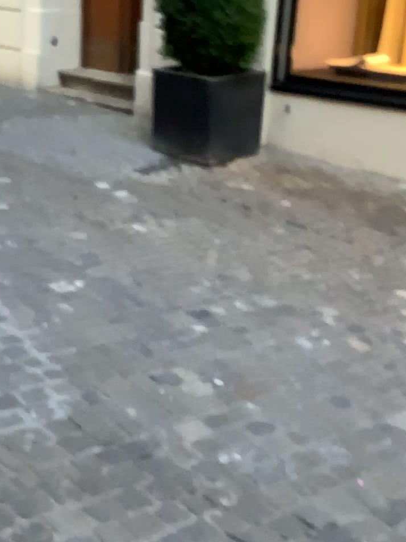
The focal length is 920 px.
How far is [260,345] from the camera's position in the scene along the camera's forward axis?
3634 millimetres

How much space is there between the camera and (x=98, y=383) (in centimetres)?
308

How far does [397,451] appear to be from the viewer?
2934 millimetres

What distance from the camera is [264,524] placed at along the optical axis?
7.91ft

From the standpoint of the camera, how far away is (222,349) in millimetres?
3529

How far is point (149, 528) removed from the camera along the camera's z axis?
2.31 metres

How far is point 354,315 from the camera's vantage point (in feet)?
13.6

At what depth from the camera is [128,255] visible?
14.6 ft

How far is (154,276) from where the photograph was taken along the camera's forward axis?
4206 mm
